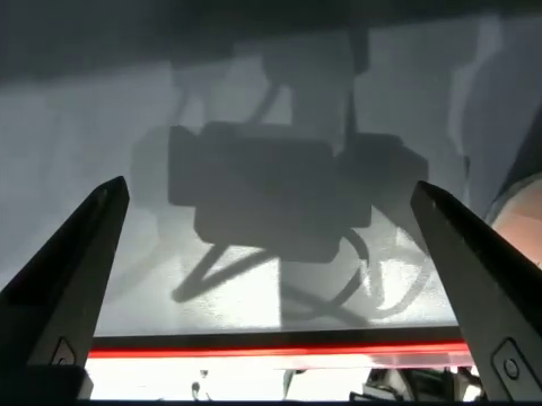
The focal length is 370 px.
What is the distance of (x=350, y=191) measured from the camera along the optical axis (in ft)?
0.561

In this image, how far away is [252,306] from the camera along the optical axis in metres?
0.178

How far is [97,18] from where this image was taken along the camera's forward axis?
16.5cm

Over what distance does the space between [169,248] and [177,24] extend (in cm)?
10.4

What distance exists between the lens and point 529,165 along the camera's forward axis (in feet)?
0.547

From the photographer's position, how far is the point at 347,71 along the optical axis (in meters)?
0.165

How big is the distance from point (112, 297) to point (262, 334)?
0.077 m

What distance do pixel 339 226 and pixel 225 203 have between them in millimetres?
54

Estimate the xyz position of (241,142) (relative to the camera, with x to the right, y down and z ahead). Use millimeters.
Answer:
(-14, -28, 170)

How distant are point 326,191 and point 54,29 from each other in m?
0.147

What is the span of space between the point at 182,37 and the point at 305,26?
0.055 meters

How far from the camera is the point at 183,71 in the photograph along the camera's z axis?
0.167 metres

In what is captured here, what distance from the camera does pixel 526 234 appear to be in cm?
13.9

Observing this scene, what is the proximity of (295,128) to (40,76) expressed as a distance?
124 mm

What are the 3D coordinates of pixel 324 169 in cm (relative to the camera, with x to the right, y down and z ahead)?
(2.4, -1.5, 17.0)

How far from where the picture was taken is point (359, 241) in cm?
17.3

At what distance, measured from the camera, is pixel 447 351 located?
0.177m

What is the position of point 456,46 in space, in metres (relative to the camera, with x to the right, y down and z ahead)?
(0.078, -0.066, 0.162)

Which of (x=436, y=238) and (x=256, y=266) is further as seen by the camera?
(x=256, y=266)

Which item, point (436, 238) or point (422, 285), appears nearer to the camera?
point (436, 238)
